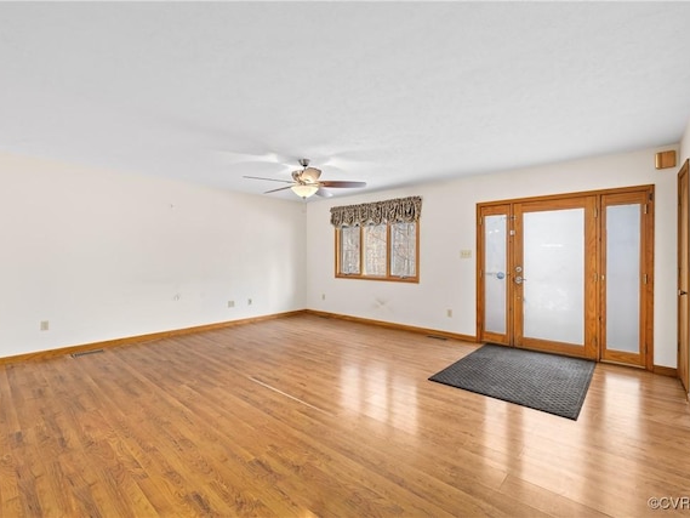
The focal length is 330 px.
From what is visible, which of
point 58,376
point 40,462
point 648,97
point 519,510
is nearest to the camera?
point 519,510

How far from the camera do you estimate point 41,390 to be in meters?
3.15

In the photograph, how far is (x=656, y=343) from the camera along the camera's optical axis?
149 inches

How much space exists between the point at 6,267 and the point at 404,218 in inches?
217

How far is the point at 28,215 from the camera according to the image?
4056mm

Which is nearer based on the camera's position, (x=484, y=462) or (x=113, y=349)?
(x=484, y=462)

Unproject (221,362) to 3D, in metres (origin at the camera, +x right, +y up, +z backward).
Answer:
(-1.52, -1.26, -4.06)

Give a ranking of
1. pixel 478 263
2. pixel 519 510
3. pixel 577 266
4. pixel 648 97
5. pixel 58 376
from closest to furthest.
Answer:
pixel 519 510 → pixel 648 97 → pixel 58 376 → pixel 577 266 → pixel 478 263

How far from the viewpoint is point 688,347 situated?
3.13m

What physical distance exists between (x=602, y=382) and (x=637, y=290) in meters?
1.25

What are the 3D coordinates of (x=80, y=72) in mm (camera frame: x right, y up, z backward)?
(-1738, 1226, -2146)

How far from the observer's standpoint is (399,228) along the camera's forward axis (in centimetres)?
611

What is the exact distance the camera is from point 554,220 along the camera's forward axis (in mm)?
4456

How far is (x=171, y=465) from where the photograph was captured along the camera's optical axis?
6.69 ft

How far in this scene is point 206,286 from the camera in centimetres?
580

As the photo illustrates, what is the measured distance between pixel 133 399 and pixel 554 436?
345 cm

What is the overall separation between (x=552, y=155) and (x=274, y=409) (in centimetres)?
415

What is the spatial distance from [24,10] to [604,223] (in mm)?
5392

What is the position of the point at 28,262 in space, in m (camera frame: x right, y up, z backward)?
(-3.94, -0.05, -4.05)

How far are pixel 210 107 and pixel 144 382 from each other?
9.07ft

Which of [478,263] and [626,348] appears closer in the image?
[626,348]

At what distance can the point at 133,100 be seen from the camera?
2.54 meters

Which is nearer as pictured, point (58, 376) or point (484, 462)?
point (484, 462)
